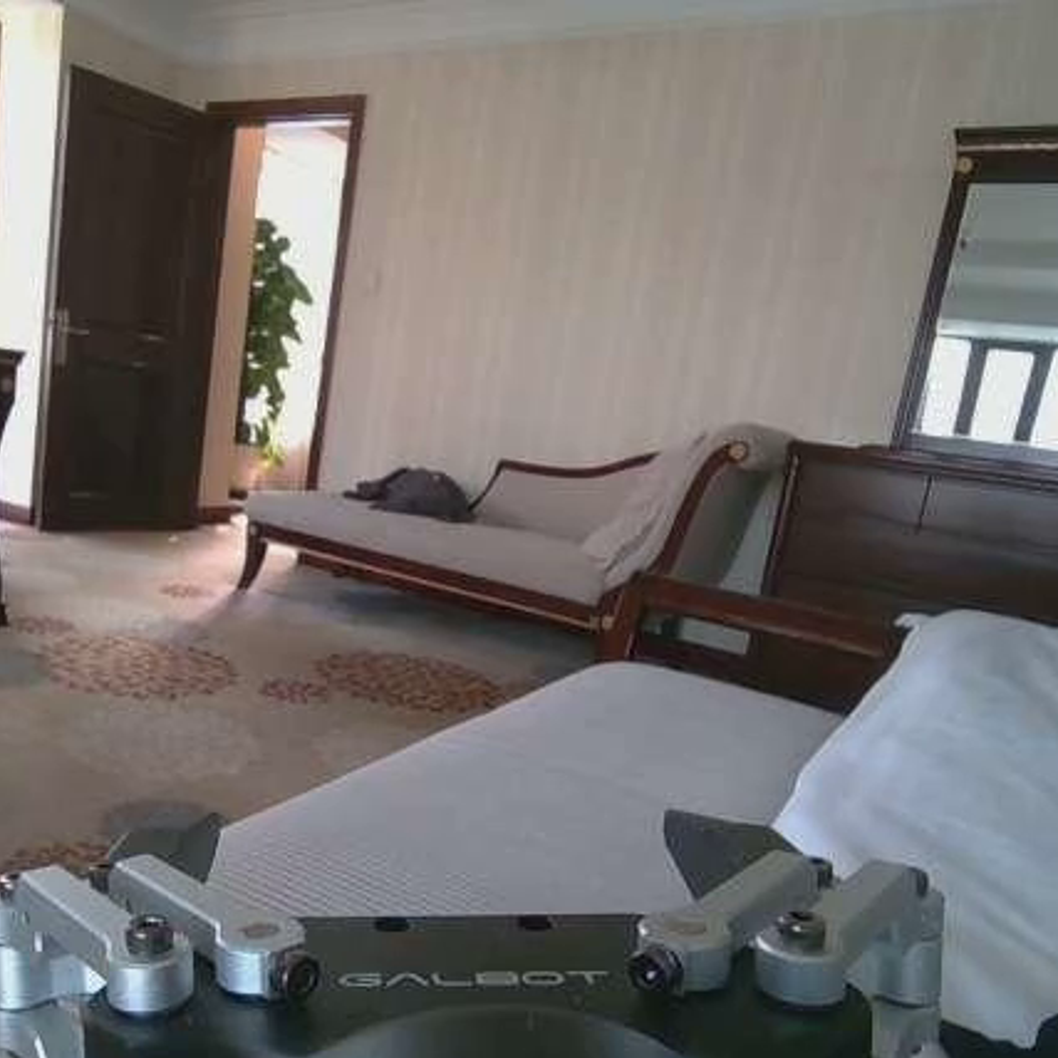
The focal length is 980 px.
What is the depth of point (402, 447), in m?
4.302
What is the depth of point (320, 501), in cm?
375.5
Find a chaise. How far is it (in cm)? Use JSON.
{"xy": [553, 543], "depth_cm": 340.8}
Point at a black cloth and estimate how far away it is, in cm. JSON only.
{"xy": [417, 494], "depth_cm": 386.8}
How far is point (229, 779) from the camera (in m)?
2.065
